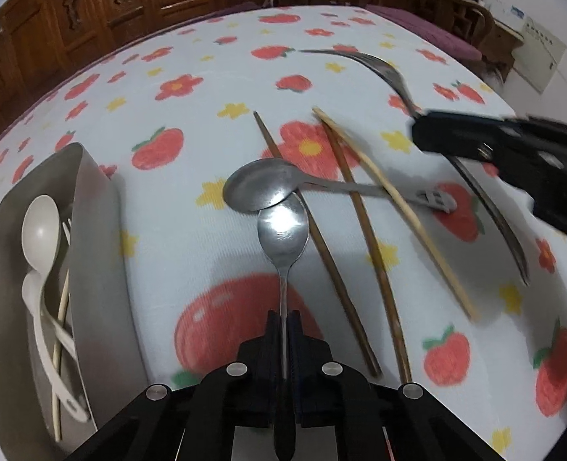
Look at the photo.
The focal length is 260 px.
what is distance of the grey metal tray at (99,263) to the camera
I need it in inches. 4.4
Need to know the nearer one: the metal spoon at (283,231) or point (123,350). point (123,350)
For this photo, is point (156,253) or point (399,121) closer to the camera? point (156,253)
